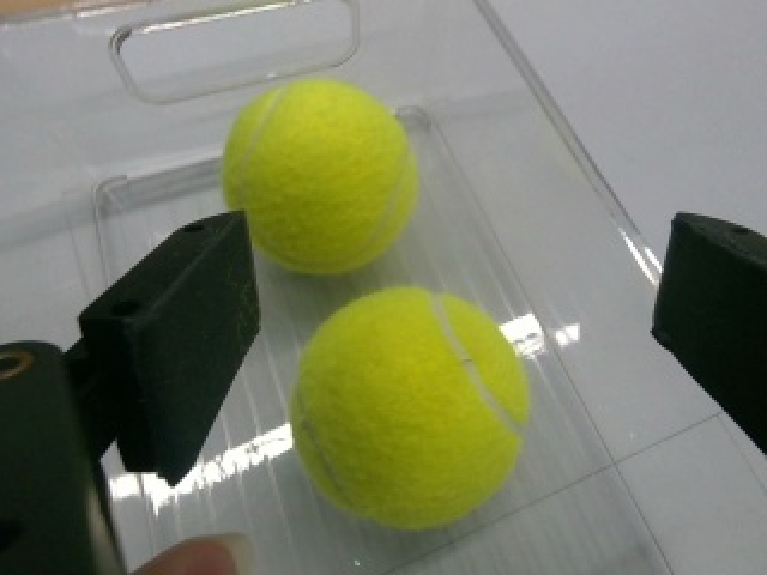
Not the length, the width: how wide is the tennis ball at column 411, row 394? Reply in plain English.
The width of the tennis ball at column 411, row 394 is 6.0 centimetres.
